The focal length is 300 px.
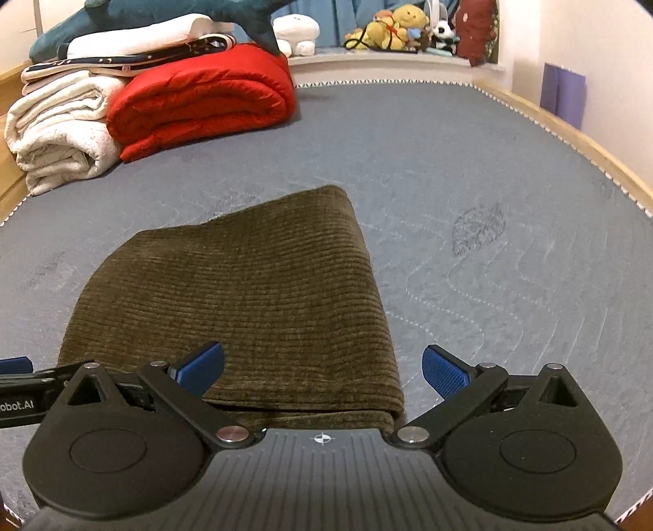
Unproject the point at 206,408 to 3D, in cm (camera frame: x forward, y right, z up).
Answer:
(6.8, -3.0, -3.4)

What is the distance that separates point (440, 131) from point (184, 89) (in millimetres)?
718

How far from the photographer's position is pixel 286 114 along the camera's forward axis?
2.689 ft

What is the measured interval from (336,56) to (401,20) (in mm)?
437

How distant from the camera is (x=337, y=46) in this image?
149.1cm

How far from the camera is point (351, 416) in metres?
0.193

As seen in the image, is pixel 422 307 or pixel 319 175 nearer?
pixel 422 307

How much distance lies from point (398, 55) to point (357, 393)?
1.465 meters

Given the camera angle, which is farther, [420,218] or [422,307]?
[420,218]

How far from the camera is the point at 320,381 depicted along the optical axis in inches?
8.68

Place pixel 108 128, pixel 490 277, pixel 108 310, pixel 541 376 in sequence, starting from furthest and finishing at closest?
pixel 108 128 > pixel 490 277 > pixel 108 310 > pixel 541 376

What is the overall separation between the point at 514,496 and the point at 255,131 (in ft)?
3.078

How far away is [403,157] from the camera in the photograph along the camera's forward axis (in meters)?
0.604

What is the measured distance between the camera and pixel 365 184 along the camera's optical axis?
20.90 inches

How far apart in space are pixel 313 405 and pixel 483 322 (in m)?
0.209

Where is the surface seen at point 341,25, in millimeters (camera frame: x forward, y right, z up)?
(1437, 100, 1564)

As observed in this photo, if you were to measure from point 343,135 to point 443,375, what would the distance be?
2.373 feet

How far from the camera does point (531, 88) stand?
1.107 meters

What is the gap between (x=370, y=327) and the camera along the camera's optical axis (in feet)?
0.809

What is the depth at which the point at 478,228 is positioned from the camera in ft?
1.363

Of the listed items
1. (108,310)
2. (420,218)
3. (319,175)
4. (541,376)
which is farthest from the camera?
(319,175)

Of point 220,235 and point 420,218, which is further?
point 420,218

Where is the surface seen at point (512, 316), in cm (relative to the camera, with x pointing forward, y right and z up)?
(30.0, 21.3, -4.7)
